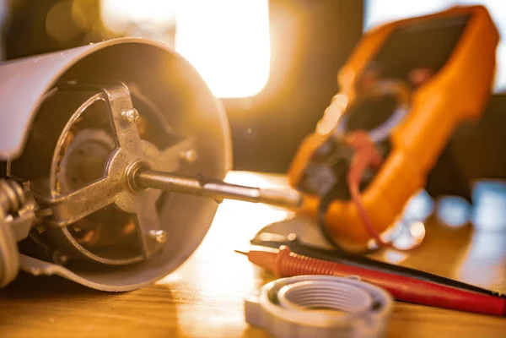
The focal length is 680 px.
I wonder which is bigger, the orange multimeter or the multimeter display screen.

the orange multimeter

need width of the orange multimeter
[inches] A rough figure will do.

~4 inches

How far away does the orange multimeter sit from the point where this was shot in inches? A rough figure will do.

~16 inches

